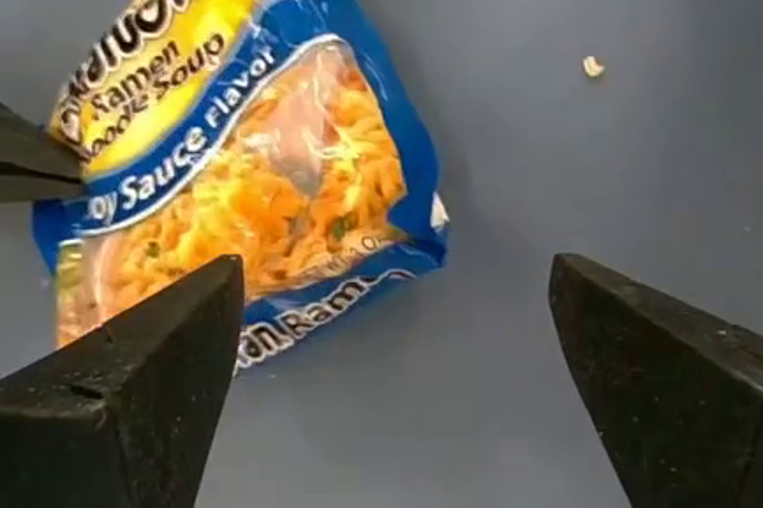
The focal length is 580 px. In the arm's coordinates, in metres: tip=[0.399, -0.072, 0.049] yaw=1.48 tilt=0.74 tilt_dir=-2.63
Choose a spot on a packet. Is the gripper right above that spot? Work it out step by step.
Packet: at (237, 120)
Spot straight below the gripper: (485, 297)
Offset right in the image ≈ -0.052 m
Offset up in the image ≈ 0.045 m
Image right, in the arm's axes = (cos(yaw), sin(yaw)) = (cos(1.48), sin(1.48)) = (0.091, 0.996)
Image up, in the arm's axes = (-sin(yaw), cos(yaw)) = (-0.996, 0.091)
Move = offset right · image right + offset up · image up = -0.052 · (0.091, 0.996) + 0.045 · (-0.996, 0.091) = (-0.050, -0.048) m
New position = tip + move = (0.399, -0.072) + (-0.050, -0.048) = (0.349, -0.120) m
Length of the move = √((-0.050)² + (-0.048)²) = 0.069 m
Lined up (within 0.02 m)? 0.069 ≥ 0.02, so no
